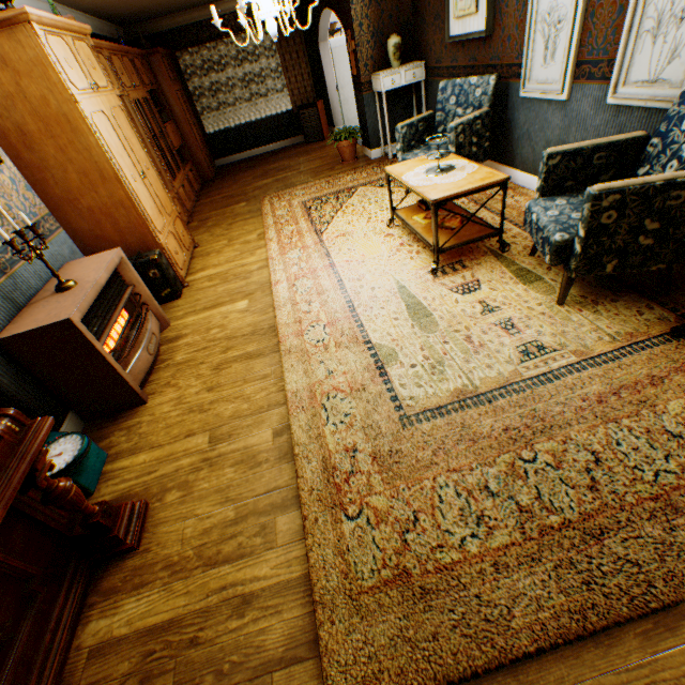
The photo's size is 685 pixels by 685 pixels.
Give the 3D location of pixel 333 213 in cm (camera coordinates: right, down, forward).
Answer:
(-14, -192, 510)

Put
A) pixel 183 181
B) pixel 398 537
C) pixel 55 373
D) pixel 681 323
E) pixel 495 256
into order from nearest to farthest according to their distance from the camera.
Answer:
pixel 398 537
pixel 681 323
pixel 55 373
pixel 495 256
pixel 183 181

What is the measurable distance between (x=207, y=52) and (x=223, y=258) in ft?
24.3

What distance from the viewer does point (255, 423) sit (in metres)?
2.42

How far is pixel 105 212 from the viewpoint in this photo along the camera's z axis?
364 centimetres

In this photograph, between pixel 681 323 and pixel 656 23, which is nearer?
pixel 681 323

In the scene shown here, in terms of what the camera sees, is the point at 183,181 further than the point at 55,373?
Yes

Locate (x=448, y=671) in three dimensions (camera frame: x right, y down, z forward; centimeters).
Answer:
(40, 124, 129)

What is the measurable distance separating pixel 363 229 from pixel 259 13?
2259 millimetres

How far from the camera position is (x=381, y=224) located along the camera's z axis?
175 inches

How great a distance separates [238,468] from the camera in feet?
7.14

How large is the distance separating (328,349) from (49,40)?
11.9 ft

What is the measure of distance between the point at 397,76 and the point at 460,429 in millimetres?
6325

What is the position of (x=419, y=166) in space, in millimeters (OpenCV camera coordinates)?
(800, -1841, 3582)

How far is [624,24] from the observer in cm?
271

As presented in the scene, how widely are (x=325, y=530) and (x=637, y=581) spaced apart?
1307 millimetres

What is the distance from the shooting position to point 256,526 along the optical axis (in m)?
1.88

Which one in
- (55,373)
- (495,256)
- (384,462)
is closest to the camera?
(384,462)

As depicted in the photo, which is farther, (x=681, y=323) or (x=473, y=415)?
(x=681, y=323)

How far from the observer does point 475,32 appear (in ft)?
14.2

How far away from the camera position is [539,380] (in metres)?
2.14

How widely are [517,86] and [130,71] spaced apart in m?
5.99

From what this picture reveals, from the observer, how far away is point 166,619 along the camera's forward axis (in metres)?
1.63
